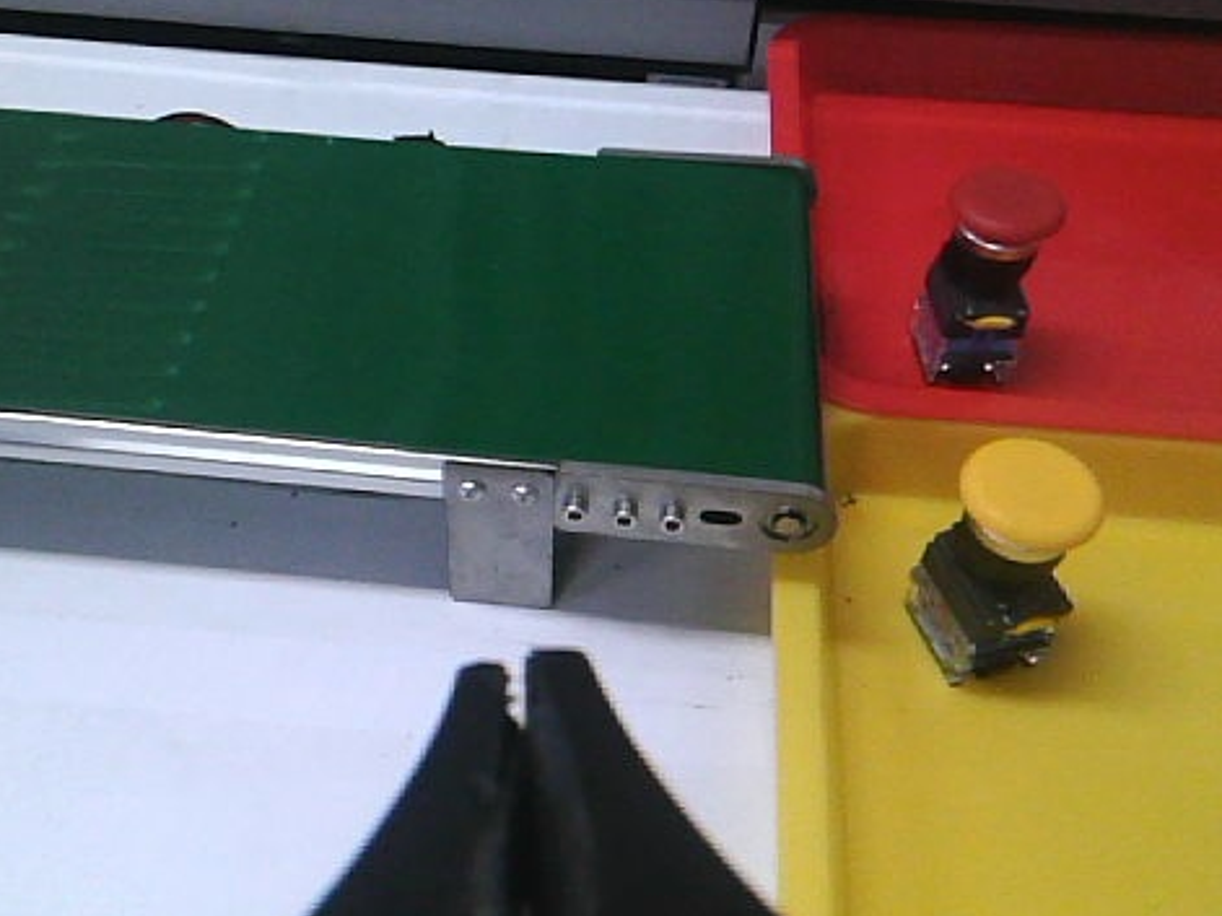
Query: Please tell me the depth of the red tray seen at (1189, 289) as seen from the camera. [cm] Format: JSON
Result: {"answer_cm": 51.5}
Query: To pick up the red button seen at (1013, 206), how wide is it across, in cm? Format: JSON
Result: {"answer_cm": 3.6}
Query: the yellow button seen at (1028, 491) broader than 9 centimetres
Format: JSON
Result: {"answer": false}
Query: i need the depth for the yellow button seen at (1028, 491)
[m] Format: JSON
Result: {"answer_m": 0.350}
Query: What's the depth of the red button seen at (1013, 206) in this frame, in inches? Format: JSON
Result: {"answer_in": 17.0}
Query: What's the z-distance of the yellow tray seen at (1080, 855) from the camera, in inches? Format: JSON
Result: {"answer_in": 14.1}
